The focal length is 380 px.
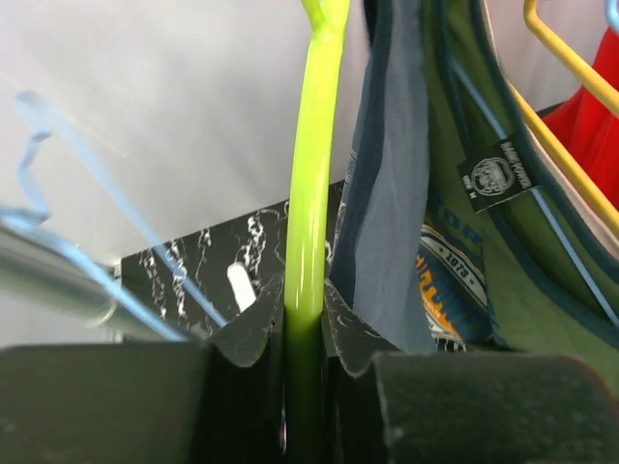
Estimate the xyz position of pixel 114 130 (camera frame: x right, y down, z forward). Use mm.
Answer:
(-236, -126, 450)

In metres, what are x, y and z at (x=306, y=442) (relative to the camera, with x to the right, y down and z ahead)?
(-0.001, 0.055, 0.100)

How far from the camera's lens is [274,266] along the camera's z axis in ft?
2.069

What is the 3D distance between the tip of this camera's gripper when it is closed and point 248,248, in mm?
519

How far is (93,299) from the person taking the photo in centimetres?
22.0

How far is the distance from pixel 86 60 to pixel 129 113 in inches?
2.94

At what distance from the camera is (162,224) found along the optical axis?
25.80 inches

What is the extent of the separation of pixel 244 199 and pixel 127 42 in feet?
1.059

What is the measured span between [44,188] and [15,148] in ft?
0.269

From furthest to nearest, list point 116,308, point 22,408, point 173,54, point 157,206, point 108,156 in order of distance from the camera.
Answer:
point 157,206
point 108,156
point 173,54
point 116,308
point 22,408

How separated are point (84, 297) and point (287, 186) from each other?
45.5cm

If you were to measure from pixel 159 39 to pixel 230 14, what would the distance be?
7.5 centimetres

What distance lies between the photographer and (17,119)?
405mm

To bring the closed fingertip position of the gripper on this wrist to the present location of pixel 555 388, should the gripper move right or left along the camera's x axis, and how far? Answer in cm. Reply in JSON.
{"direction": "right", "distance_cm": 2.4}

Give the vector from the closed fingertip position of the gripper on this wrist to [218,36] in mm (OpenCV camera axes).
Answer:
(-92, -222, 230)

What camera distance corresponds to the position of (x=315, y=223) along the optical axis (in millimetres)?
112

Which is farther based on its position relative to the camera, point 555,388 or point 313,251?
point 313,251

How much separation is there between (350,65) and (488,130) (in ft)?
0.891

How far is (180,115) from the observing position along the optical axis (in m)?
0.456

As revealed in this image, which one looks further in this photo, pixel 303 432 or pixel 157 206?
pixel 157 206

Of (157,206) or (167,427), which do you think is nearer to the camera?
(167,427)

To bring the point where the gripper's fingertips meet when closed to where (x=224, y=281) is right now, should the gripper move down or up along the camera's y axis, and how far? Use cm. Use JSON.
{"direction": "down", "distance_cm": 5.9}

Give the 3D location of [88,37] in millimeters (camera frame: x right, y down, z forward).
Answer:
(-208, -186, 349)

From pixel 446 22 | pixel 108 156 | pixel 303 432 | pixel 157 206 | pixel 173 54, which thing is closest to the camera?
pixel 303 432

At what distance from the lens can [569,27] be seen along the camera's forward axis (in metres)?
0.488

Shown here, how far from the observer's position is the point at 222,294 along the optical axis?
633 millimetres

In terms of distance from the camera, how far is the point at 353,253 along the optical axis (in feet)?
0.593
